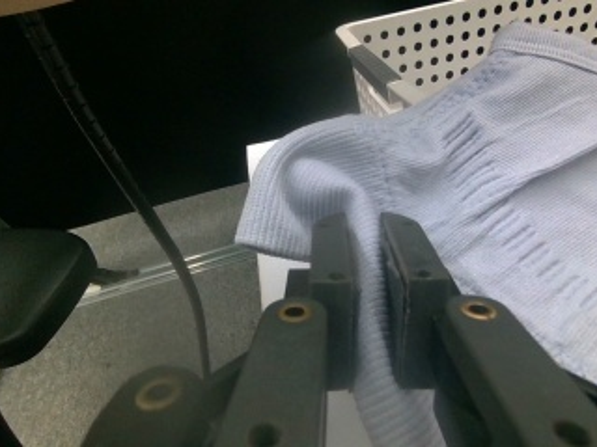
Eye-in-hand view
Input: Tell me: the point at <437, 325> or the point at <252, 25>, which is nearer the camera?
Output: point at <437, 325>
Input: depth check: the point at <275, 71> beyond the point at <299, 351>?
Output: yes
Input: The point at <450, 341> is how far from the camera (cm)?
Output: 6.7
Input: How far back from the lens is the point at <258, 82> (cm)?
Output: 116.8
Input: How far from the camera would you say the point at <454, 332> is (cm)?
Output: 6.6
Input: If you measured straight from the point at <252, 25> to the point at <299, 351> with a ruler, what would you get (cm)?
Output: 114.7
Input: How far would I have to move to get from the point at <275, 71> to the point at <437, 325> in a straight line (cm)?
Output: 117.7
